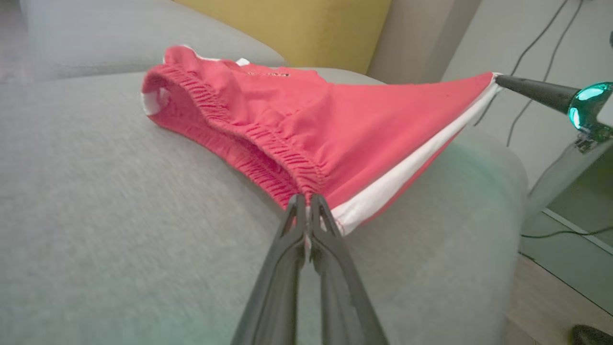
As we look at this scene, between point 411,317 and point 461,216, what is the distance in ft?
0.414

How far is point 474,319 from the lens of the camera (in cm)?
14.8

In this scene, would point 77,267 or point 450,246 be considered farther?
point 450,246

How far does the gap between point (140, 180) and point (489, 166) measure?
15.50 inches

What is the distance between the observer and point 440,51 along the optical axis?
0.791m

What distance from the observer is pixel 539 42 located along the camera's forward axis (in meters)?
0.733

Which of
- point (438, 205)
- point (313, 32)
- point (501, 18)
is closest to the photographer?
point (438, 205)

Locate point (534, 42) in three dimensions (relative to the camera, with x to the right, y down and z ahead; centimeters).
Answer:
(76.7, -47.2, 73.9)

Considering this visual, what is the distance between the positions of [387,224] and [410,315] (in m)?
0.063

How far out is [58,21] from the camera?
0.526 m

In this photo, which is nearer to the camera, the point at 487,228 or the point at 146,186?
the point at 146,186

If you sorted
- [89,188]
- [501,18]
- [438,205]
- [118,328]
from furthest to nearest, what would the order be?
[501,18], [438,205], [89,188], [118,328]

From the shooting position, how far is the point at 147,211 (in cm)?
13.5

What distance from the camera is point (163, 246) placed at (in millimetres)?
123

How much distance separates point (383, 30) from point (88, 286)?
0.995 m

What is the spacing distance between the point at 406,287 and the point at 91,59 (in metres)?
0.593

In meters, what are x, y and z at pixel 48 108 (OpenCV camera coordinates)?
(-0.226, -0.065, 0.192)

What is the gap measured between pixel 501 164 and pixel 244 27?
2.999 feet

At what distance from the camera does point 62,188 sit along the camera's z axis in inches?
5.21

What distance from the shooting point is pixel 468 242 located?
19.6cm

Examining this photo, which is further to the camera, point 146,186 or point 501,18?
point 501,18

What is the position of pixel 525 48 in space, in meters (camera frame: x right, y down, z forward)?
(0.755, -0.465, 0.765)

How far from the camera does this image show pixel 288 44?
0.730 metres
